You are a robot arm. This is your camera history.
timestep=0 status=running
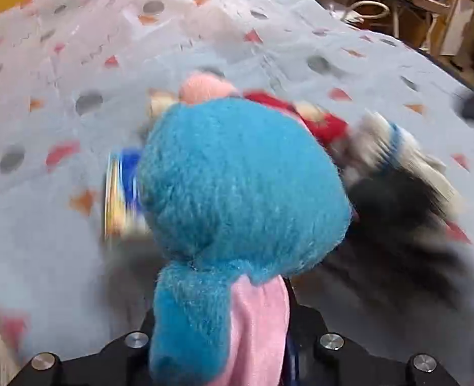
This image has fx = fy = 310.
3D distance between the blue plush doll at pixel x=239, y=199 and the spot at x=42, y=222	0.193 meters
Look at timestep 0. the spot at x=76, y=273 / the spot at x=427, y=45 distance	2.054 meters
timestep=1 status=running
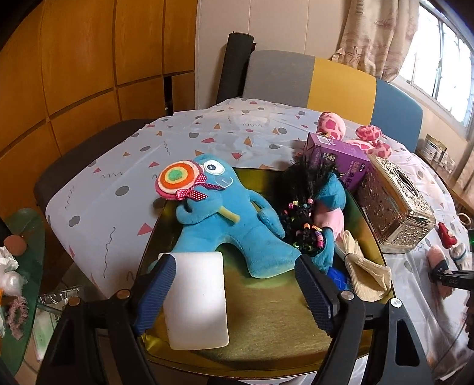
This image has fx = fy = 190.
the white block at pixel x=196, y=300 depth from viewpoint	0.135 meters
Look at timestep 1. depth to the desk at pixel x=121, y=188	0.328 meters
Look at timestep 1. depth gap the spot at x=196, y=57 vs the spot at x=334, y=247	0.940 meters
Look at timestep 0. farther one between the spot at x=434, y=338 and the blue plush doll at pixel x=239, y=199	the spot at x=434, y=338
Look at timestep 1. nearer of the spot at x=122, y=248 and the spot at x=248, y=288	the spot at x=248, y=288
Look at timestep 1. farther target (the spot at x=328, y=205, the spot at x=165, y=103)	the spot at x=165, y=103
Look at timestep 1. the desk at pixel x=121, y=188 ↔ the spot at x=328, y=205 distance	0.373 meters
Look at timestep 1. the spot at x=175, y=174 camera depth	0.213 meters
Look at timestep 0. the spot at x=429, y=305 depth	0.178 meters
